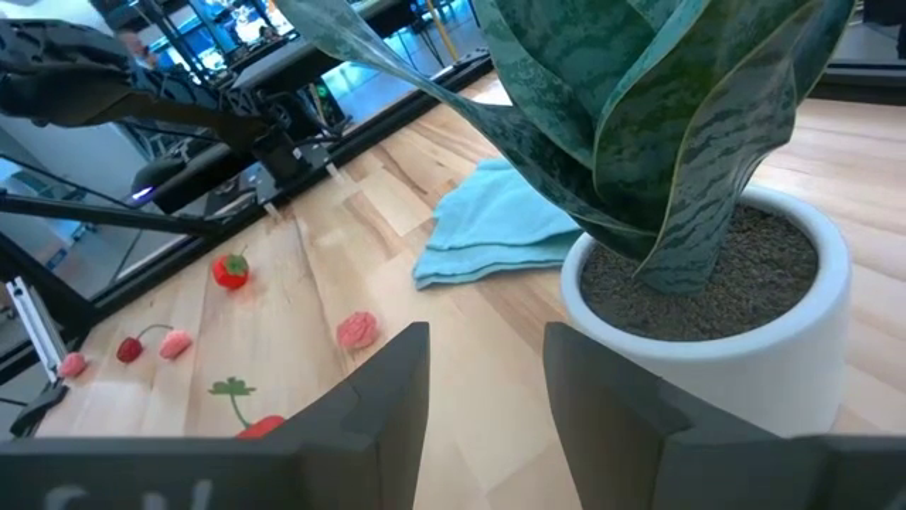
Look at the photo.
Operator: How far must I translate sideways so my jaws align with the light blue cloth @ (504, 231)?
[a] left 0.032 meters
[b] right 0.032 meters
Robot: [b] right 0.032 meters
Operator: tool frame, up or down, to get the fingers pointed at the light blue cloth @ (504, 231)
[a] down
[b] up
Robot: [a] down
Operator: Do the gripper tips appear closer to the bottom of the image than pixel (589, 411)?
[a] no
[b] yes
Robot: [a] no
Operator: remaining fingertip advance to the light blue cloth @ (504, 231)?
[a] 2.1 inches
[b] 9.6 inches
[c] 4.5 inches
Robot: [b] 9.6 inches
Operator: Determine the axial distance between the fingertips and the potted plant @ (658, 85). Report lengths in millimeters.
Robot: 13 millimeters.
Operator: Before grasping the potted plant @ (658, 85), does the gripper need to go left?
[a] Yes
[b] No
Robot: [b] No
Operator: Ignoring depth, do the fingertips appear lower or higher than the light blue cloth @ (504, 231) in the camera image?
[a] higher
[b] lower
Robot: [b] lower
